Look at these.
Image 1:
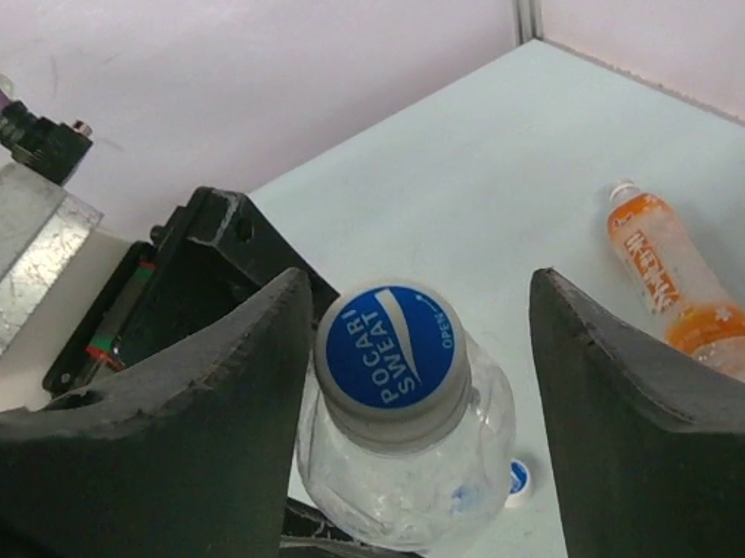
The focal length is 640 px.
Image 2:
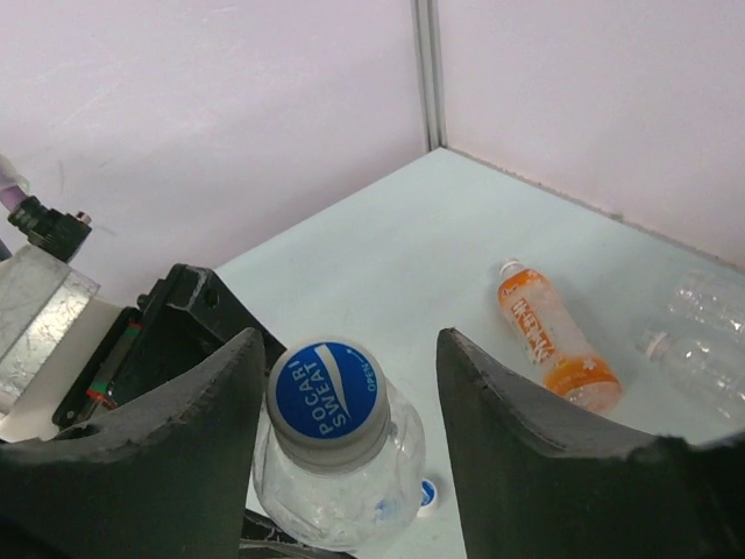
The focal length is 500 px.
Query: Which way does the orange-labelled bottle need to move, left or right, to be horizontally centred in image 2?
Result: left
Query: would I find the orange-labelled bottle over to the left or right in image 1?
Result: right
